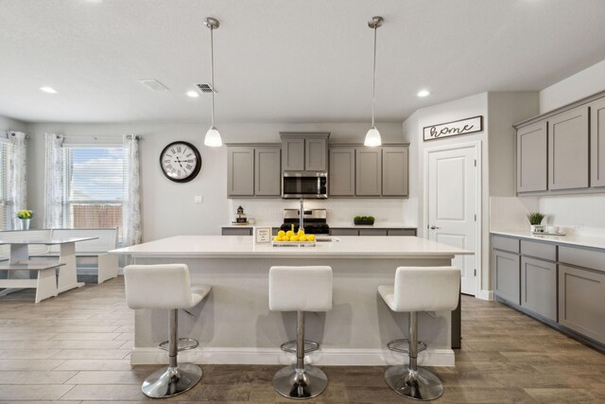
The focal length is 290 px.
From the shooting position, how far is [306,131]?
4.81m

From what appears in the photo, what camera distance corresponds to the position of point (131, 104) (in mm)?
4203

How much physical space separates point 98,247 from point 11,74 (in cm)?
270

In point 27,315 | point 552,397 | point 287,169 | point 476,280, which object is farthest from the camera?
point 287,169

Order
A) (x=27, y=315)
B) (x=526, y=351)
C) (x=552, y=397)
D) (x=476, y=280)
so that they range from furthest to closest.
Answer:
(x=476, y=280) > (x=27, y=315) > (x=526, y=351) > (x=552, y=397)

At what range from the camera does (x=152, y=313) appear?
7.40ft

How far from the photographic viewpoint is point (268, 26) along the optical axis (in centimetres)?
233

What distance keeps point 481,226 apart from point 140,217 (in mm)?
5433

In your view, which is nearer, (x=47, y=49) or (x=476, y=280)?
(x=47, y=49)

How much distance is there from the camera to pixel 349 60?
2.87 metres

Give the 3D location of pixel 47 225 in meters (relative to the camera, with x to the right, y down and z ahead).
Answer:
(-4.52, 0.42, 5.07)

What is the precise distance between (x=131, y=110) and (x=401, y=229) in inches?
182

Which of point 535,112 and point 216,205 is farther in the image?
point 216,205

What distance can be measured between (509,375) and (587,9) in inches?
109

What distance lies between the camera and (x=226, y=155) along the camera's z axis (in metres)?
5.15

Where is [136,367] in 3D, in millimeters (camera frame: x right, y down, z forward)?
(-1272, 1268, 2191)

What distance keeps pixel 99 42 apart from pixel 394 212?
458cm

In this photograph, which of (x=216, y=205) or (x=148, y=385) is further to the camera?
(x=216, y=205)

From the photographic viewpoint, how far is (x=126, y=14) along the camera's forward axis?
2.21m

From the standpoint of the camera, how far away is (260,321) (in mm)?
2260

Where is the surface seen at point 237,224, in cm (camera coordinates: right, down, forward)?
(-108, 38, 478)

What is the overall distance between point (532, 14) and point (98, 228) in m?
6.11

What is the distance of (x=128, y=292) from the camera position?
1830 mm
